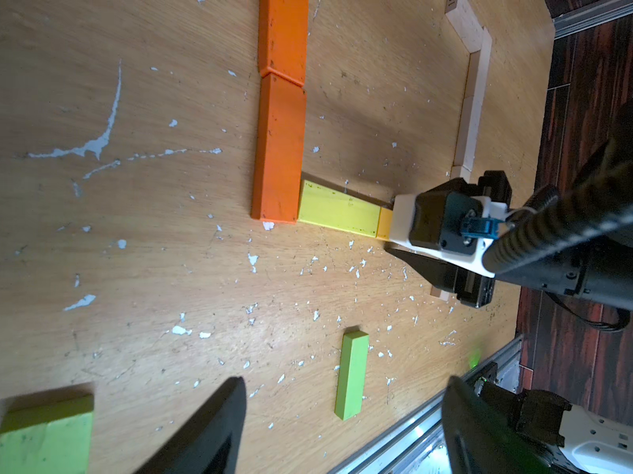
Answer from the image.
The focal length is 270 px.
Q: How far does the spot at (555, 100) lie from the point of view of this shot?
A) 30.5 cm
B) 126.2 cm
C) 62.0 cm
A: C) 62.0 cm
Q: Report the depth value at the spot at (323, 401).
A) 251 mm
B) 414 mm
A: A) 251 mm
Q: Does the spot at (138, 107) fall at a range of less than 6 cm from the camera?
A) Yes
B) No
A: B) No
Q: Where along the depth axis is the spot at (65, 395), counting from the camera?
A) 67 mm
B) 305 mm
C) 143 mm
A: C) 143 mm
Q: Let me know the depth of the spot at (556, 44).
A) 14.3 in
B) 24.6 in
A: B) 24.6 in
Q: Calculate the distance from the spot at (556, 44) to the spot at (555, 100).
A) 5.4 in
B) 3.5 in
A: A) 5.4 in
